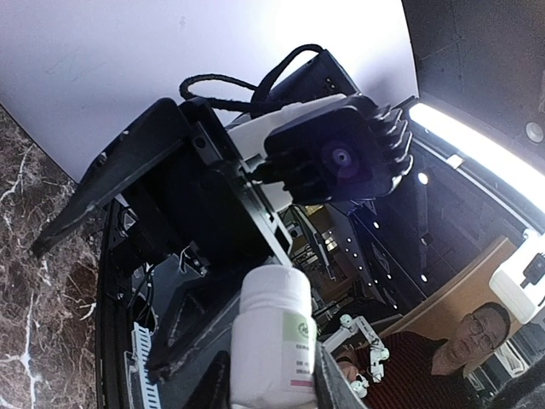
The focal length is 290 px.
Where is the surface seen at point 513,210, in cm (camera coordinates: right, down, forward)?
(48.5, 0.8, 42.6)

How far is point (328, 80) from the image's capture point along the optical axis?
0.176 m

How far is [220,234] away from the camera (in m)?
0.156

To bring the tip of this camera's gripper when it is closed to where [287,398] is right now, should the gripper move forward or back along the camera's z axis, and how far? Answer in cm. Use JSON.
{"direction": "back", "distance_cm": 2.7}

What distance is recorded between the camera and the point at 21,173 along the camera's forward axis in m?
0.390

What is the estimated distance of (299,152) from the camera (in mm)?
117

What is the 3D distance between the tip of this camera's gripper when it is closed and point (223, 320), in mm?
35

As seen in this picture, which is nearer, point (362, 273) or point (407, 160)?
point (407, 160)

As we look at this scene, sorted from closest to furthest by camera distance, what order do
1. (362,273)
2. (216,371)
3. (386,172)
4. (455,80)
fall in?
1. (216,371)
2. (386,172)
3. (455,80)
4. (362,273)

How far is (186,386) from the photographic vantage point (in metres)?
0.476

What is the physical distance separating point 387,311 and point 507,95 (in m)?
2.369

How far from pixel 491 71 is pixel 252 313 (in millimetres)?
3212

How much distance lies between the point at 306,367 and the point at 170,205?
0.387ft

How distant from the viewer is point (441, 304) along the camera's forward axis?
7.130 ft

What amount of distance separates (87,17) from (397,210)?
4976 mm

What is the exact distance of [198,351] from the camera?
0.354 feet

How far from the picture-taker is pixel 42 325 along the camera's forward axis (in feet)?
0.936

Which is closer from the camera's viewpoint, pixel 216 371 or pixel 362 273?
pixel 216 371

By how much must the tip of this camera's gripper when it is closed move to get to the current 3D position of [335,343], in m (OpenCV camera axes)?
(0.248, 0.434, 0.845)

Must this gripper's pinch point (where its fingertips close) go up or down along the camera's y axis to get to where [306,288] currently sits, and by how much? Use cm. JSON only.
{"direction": "up", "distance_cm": 2.5}

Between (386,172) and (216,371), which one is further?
(386,172)

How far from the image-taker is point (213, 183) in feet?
0.459

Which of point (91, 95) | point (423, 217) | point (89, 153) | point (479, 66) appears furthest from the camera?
point (423, 217)

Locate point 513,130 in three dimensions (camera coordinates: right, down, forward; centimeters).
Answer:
(242.7, -73.0, 206.8)

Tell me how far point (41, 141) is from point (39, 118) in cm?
5.6

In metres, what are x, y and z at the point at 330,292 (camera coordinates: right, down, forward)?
(1.144, 1.516, 4.871)

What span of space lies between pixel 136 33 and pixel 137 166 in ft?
1.814
